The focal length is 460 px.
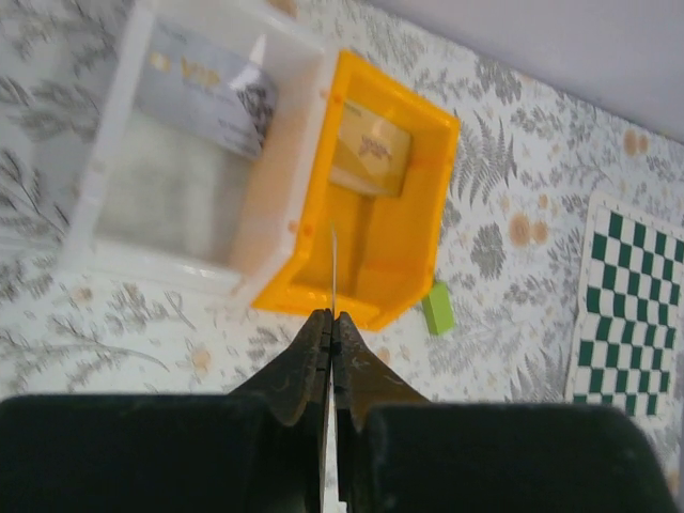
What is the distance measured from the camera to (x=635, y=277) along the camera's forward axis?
697 mm

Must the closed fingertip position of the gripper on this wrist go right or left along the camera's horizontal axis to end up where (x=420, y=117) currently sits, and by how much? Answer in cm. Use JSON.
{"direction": "right", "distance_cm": 6.4}

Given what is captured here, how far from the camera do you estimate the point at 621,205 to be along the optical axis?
0.67 m

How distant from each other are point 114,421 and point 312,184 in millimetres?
264

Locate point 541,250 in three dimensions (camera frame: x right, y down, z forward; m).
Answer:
(0.244, -0.007, 0.564)

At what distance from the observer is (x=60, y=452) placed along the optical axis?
3.1 cm

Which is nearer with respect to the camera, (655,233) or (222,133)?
(222,133)

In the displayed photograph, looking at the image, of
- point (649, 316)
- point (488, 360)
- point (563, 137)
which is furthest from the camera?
point (649, 316)

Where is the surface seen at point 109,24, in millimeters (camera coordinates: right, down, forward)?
(-151, -151, 295)

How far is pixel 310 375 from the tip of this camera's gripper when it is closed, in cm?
5.9

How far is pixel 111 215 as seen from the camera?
0.30 m

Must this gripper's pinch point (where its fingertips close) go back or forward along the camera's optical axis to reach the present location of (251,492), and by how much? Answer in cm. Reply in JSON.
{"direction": "back", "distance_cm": 11.3}

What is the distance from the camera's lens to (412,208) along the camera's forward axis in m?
0.37

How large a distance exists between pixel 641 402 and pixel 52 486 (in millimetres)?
879

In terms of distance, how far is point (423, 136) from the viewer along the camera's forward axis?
0.38m

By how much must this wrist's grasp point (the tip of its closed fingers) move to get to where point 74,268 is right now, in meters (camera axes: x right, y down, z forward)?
(-0.146, -0.013, 0.105)

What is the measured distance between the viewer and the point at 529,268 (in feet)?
1.81

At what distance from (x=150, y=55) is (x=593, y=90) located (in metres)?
0.54

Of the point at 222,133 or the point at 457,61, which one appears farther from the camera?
the point at 457,61

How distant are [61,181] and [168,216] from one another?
0.220ft

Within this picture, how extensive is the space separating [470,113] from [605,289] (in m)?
0.35

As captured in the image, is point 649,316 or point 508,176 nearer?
point 508,176

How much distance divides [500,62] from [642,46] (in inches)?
5.37

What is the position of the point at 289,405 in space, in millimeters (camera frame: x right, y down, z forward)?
(-9, 24, 74)

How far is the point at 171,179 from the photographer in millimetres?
317

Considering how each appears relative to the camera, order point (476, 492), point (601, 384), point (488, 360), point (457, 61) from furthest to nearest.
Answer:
point (601, 384) → point (488, 360) → point (457, 61) → point (476, 492)

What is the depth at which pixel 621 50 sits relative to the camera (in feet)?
1.57
